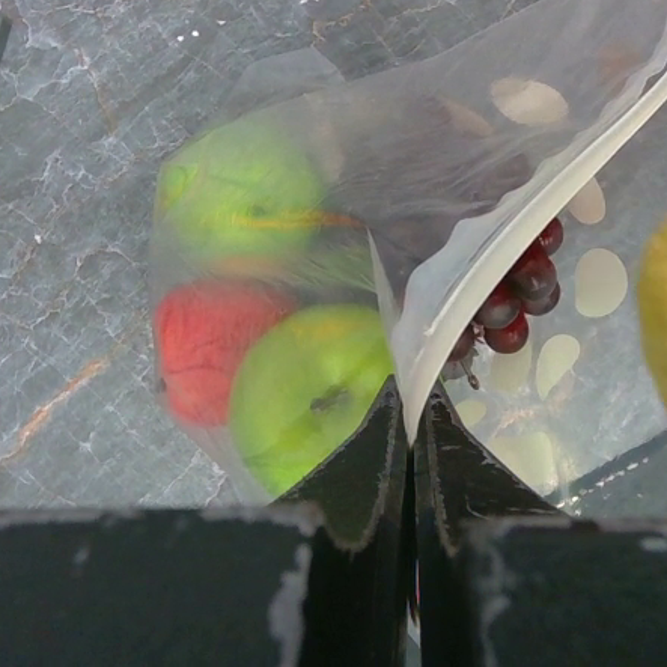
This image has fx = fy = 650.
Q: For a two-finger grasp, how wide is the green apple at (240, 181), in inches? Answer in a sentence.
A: The real width of the green apple at (240, 181) is roughly 3.2 inches.
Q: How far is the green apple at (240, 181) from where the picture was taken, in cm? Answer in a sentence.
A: The z-distance from the camera to the green apple at (240, 181) is 30.3 centimeters.
